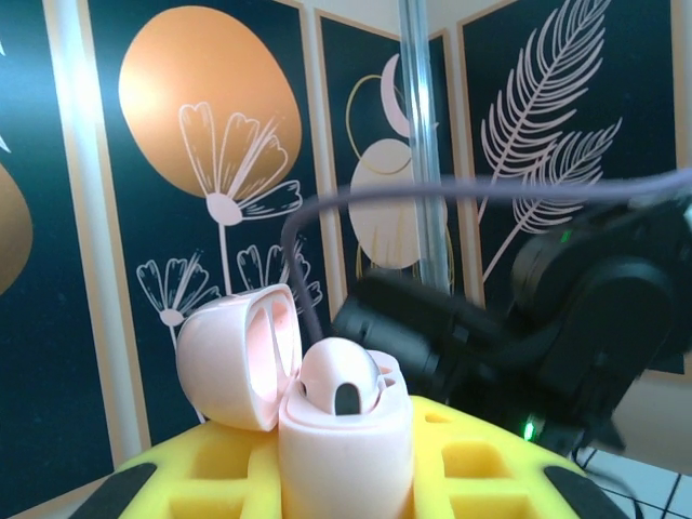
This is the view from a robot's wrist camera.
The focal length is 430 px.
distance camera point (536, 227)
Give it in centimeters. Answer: 73.9 centimeters
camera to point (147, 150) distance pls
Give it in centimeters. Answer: 52.2 centimeters
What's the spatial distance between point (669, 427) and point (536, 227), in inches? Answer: 14.0 inches
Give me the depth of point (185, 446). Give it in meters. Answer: 0.069 meters
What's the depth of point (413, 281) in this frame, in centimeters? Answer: 21.0 centimeters
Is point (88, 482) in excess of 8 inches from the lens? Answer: yes
